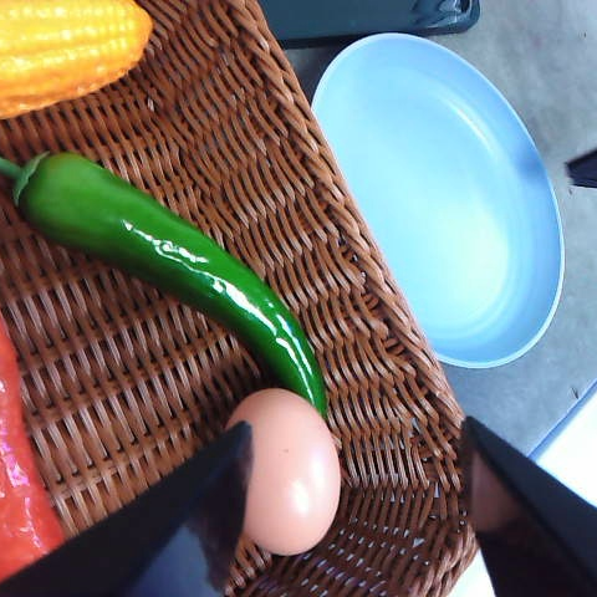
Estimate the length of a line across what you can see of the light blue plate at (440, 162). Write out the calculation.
Actual span ~ 20.9 cm
Edges: (376, 34), (531, 345)
Span in the image = sqrt((531 - 376)**2 + (345 - 34)**2) = 347 px
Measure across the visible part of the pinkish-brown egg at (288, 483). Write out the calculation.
Actual span ~ 6.1 cm
Edges: (273, 388), (300, 552)
Span in the image = sqrt((300 - 273)**2 + (552 - 388)**2) = 166 px
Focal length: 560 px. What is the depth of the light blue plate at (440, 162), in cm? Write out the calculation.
Depth = focal length * actual span / span in the image = 560 * 20.9 / 347 = 33.7 cm
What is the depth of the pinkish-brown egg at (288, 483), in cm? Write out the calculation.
Depth = focal length * actual span / span in the image = 560 * 6.1 / 166 = 20.6 cm
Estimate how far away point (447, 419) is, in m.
0.239
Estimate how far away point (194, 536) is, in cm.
8.9
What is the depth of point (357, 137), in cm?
33.0
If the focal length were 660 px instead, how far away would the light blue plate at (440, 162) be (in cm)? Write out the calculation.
Depth = focal length * actual span / span in the image = 660 * 20.9 / 347 = 39.8 cm
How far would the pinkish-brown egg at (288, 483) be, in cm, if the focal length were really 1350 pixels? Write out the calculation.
Depth = focal length * actual span / span in the image = 1350 * 6.1 / 166 = 49.6 cm
